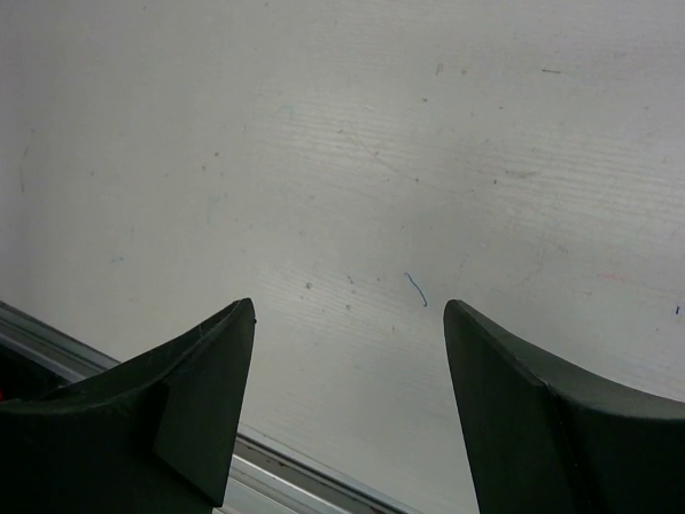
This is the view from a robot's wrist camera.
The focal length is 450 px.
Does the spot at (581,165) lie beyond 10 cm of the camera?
yep
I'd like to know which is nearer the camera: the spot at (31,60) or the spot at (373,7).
Of the spot at (373,7) and the spot at (31,60), the one nearer the lens is the spot at (373,7).
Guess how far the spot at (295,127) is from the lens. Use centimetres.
The z-distance from the camera to the spot at (295,127) is 31 cm.
